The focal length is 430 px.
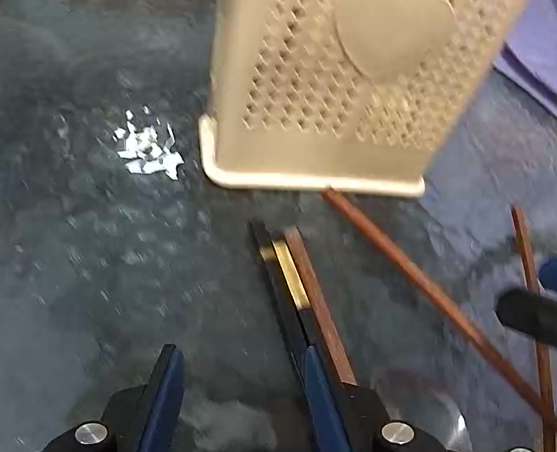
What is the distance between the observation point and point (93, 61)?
0.942ft

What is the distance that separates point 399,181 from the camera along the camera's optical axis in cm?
24.2

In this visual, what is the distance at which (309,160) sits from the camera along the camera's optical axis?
0.22 metres

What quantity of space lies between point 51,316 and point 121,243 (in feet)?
0.15

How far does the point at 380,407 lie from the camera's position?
0.09 m

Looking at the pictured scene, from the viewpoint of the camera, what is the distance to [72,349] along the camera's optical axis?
14.0 cm

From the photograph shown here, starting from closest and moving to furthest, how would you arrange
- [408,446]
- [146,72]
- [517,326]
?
[408,446]
[517,326]
[146,72]

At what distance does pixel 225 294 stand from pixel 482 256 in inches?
6.05

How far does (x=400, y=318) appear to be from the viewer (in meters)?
0.19

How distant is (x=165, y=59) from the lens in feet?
1.01

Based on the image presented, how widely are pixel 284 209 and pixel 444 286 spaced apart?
92 millimetres

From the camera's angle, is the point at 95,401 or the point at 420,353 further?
the point at 420,353

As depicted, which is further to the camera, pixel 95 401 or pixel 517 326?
pixel 517 326

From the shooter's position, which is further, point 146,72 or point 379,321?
point 146,72

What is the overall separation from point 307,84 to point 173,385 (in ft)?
0.45

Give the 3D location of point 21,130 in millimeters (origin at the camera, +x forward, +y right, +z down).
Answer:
(216, -152, -59)

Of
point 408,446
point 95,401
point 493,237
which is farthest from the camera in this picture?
point 493,237

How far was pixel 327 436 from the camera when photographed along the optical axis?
0.278 feet

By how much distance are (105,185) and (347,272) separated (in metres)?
0.13

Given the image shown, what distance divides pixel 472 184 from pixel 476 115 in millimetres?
133

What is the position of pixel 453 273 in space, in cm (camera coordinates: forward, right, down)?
(21.4, 9.5, 2.5)

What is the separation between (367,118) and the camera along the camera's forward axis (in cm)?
20.1

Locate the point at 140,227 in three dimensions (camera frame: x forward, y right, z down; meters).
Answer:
(0.188, -0.063, 0.000)
